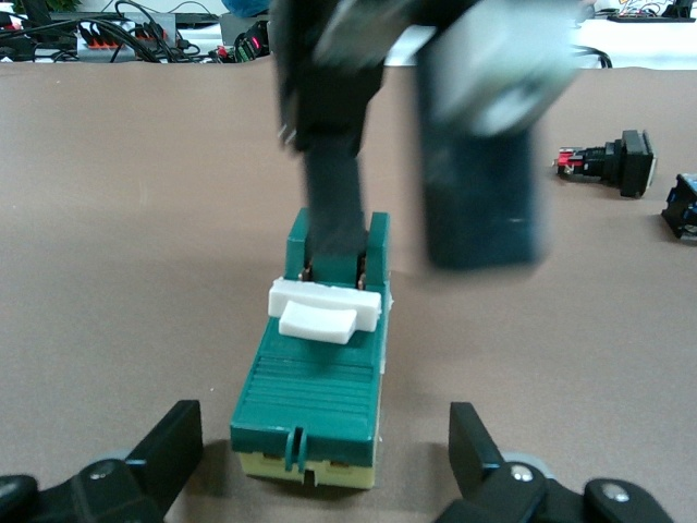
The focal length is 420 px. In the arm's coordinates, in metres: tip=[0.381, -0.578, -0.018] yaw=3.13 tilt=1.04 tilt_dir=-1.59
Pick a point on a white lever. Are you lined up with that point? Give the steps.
White lever: at (321, 312)
Spot straight below the gripper: (325, 425)
Error right in the picture: about 0.000 m
Error up in the picture: about 0.017 m
Picture right, in the arm's axes = (cos(yaw), sin(yaw)) = (cos(3.13), sin(3.13)) = (-1.000, 0.012)
Picture up, in the arm's axes = (-sin(yaw), cos(yaw)) = (-0.012, -1.000)
Move = error right * picture right + error up * picture up = 0.000 * (-1.000, 0.012) + 0.017 * (-0.012, -1.000) = (0.000, -0.017) m
Target = tip + move = (0.381, -0.578) + (0.000, -0.017) = (0.381, -0.595) m
Length of the move = sqrt(0.000^2 + (-0.017)^2) = 0.017 m
Lined up (within 0.02 m)? 0.017 < 0.02, so yes
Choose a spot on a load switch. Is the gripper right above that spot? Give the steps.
Load switch: at (315, 392)
Spot straight below the gripper: (325, 425)
Error right in the picture: about -0.001 m
Error up in the picture: about -0.012 m, ignoring height (the point only appears above the landing spot because of the viewpoint)
Picture right, in the arm's axes = (cos(yaw), sin(yaw)) = (cos(3.13), sin(3.13)) = (-1.000, 0.012)
Picture up, in the arm's axes = (-sin(yaw), cos(yaw)) = (-0.012, -1.000)
Move = error right * picture right + error up * picture up = -0.001 * (-1.000, 0.012) + (-0.012) * (-0.012, -1.000) = (0.001, 0.012) m
Target = tip + move = (0.381, -0.578) + (0.001, 0.012) = (0.382, -0.566) m
Length of the move = sqrt(0.001^2 + 0.012^2) = 0.012 m
Lined up (within 0.02 m)? 0.012 < 0.02, so yes
